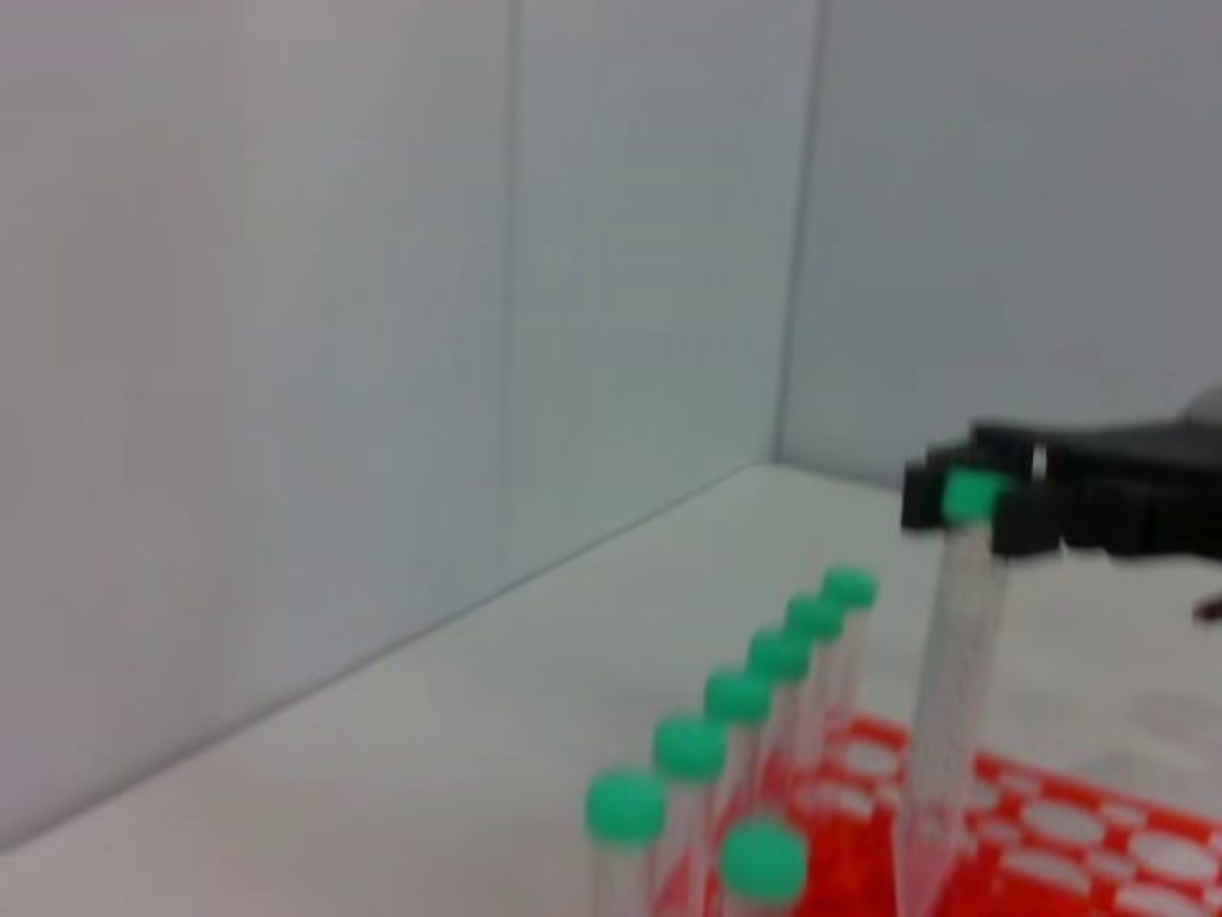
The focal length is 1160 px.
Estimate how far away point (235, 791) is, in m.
0.48
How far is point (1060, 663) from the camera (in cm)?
65.9
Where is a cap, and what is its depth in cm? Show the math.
Pixel: (760, 851)
Edges: (720, 863), (806, 863)
Size in pixels = 806 − 720 = 86 px
Physical size ≈ 2.0 cm
Distance from the camera = focal length × physical size ÷ size in pixels = 1160 × 2.0 ÷ 86 = 27.0 cm
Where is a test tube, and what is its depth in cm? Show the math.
Pixel: (625, 801)
Edges: (592, 843), (655, 843)
Size in pixels = 655 − 592 = 63 px
Physical size ≈ 1.6 cm
Distance from the camera = focal length × physical size ÷ size in pixels = 1160 × 1.6 ÷ 63 = 29.5 cm
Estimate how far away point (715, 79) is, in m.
0.76
